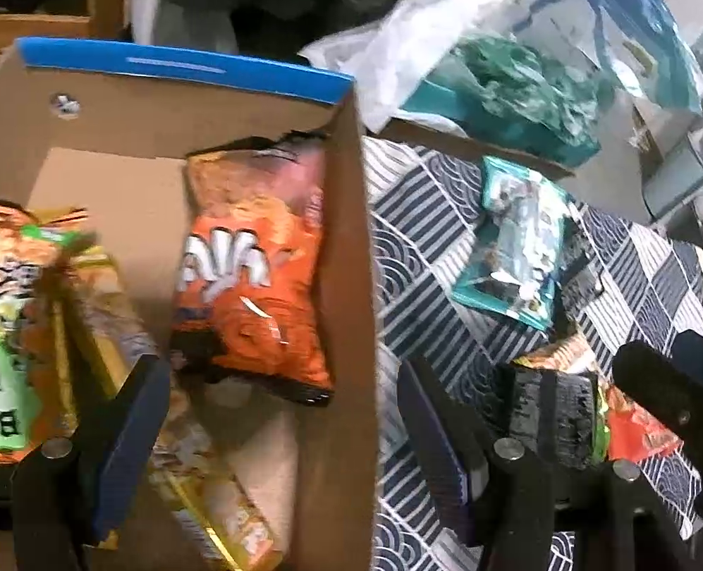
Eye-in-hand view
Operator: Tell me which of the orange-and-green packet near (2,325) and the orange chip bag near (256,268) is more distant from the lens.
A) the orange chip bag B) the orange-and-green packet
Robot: A) the orange chip bag
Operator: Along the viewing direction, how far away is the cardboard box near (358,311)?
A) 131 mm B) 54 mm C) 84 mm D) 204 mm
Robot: D) 204 mm
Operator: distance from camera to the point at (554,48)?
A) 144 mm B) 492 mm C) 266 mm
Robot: B) 492 mm
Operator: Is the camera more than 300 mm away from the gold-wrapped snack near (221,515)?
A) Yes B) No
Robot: B) No
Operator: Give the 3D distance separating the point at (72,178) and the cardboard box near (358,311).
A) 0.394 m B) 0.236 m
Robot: B) 0.236 m
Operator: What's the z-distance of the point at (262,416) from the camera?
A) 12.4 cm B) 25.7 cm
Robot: B) 25.7 cm
